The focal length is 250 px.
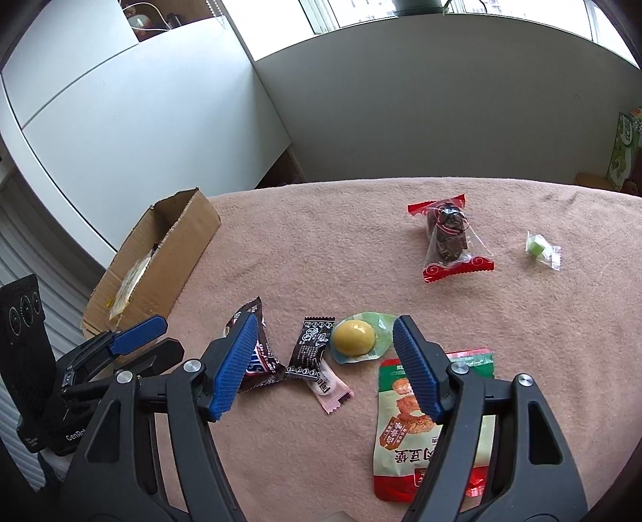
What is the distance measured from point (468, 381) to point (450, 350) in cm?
8.6

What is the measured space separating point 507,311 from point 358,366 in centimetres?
11.5

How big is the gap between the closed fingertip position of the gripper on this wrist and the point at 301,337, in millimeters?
59

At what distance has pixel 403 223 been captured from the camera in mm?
221

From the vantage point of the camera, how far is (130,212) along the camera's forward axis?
0.364 metres

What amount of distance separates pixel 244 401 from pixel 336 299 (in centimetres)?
11.4

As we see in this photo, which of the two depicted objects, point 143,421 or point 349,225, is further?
point 349,225

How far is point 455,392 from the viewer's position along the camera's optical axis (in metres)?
0.065

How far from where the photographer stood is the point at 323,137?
733 millimetres

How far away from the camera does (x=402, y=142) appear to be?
2.133ft

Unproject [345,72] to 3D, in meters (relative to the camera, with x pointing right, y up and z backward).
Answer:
(0.063, 0.484, -0.531)

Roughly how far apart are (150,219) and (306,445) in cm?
43.3

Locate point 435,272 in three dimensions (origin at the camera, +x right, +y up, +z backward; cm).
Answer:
(8.1, -1.4, -16.4)

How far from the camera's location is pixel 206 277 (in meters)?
0.277

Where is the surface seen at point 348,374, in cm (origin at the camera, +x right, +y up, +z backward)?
(1.8, -8.4, -15.7)

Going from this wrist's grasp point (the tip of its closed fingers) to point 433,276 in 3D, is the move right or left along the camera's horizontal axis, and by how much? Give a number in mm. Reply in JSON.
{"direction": "right", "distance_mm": 79}

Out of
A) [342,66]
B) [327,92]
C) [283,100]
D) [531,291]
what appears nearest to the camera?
[531,291]

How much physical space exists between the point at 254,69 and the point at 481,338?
32.72 inches

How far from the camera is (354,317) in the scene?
18.1cm

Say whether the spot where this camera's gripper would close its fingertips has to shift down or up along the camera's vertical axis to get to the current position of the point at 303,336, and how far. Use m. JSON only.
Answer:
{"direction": "down", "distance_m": 0.026}

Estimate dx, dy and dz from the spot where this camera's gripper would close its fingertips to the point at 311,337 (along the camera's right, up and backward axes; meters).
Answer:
(-0.009, -0.025, -0.045)

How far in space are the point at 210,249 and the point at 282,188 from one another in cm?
13.2

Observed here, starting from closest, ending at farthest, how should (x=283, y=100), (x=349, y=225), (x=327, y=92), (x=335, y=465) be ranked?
(x=335, y=465) → (x=349, y=225) → (x=327, y=92) → (x=283, y=100)

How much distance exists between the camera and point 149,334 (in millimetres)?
165

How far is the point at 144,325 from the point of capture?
0.533ft

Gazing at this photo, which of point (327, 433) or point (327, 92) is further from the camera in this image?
point (327, 92)

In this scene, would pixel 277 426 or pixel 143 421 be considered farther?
pixel 277 426
